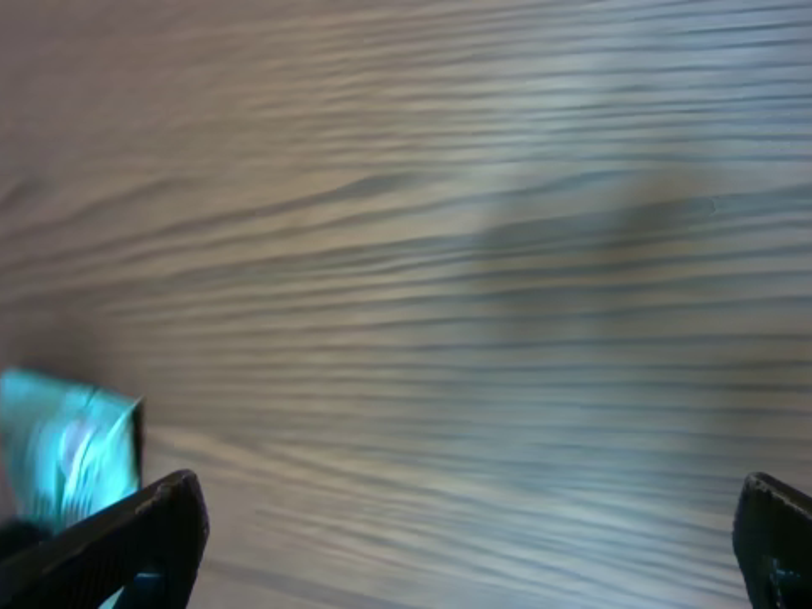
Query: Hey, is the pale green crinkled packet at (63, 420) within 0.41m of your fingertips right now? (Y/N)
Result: Y
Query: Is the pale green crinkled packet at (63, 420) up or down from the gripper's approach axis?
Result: down
